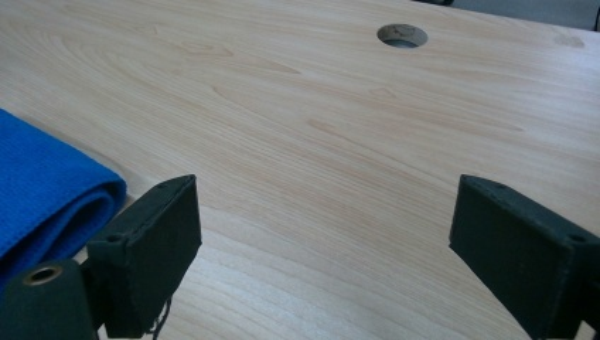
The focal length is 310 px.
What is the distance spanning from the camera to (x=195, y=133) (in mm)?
227

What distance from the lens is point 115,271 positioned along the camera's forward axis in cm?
6.2

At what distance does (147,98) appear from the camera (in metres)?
0.26

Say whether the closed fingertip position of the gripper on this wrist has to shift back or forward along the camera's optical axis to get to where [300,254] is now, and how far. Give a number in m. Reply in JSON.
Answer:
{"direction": "forward", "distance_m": 0.053}

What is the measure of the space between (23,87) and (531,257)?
370 mm

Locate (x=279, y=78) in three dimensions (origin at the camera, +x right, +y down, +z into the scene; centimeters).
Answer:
(-1.7, -7.9, 26.7)

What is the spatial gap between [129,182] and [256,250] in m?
0.10

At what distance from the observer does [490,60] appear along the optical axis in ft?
0.91

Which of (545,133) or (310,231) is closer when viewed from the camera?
(310,231)

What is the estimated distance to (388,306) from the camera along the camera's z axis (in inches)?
5.82

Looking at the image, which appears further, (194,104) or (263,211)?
(194,104)

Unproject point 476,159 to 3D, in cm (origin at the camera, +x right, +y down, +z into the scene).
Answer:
(11.8, -0.7, 20.4)

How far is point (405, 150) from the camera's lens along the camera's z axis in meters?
0.21

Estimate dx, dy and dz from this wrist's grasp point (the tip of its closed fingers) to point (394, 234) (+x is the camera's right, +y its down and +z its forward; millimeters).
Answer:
(44, 30, 59)

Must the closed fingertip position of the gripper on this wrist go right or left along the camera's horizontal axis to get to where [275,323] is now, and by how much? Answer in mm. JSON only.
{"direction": "left", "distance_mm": 20}

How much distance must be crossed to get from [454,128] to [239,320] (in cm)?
19.1

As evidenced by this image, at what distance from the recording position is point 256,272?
0.525ft

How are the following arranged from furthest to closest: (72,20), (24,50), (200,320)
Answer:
(72,20) > (24,50) > (200,320)

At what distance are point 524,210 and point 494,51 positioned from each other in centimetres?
27.7

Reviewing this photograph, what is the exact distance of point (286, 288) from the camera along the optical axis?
15.4 cm

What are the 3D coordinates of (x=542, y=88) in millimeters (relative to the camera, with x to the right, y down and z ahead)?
(198, -66, 249)

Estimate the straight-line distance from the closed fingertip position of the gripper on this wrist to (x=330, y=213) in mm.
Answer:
72

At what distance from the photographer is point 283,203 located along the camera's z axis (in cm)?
18.6

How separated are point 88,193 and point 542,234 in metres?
0.19

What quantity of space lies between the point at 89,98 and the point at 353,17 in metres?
0.27

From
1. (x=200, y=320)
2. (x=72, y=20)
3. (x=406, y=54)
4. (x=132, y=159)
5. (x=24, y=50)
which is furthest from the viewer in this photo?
(x=72, y=20)

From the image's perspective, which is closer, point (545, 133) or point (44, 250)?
point (44, 250)
